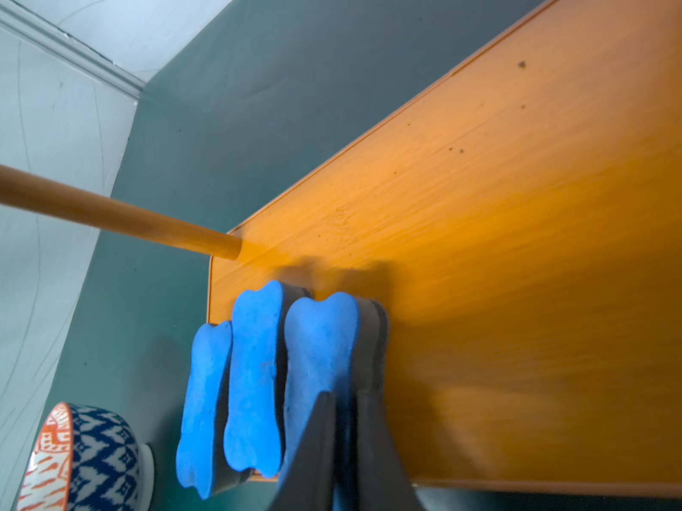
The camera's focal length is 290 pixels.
Say whether pixel (333, 299) is located less than 70 mm from the camera that shot this. Write 1 for yes and 0 for no. Answer: 0
Would you say pixel (241, 144) is behind pixel (557, 150), depth-wise, from the camera's view? Write 1 for yes and 0 for no. Answer: 1
Pixel (456, 323) — depth? [mm] A rough figure will do. Answer: roughly 105 mm
Pixel (241, 144) and pixel (557, 150): distance? [mm] A rough figure will do. Answer: roughly 226 mm
